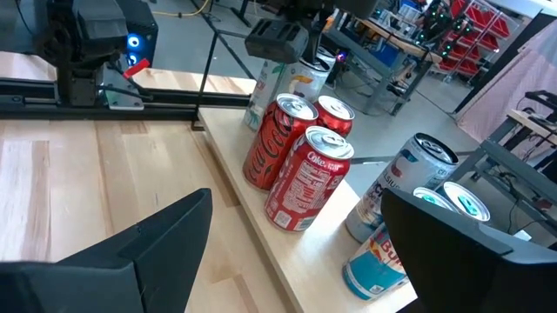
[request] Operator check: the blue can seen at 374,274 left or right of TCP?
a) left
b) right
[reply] b
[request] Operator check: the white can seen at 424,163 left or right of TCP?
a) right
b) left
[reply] a
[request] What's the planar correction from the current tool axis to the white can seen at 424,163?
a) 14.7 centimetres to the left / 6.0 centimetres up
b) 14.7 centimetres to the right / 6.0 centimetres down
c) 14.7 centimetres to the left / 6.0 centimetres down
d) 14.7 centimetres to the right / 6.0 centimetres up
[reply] b
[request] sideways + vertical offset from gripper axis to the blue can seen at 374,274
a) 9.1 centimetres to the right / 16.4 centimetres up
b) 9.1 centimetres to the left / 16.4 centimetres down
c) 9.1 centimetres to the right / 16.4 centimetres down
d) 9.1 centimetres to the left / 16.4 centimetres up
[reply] c
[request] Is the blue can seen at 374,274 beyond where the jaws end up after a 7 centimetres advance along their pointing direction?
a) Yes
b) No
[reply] a
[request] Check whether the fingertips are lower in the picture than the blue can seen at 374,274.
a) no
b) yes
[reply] a
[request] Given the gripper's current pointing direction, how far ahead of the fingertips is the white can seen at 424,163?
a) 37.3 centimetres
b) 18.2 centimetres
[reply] b
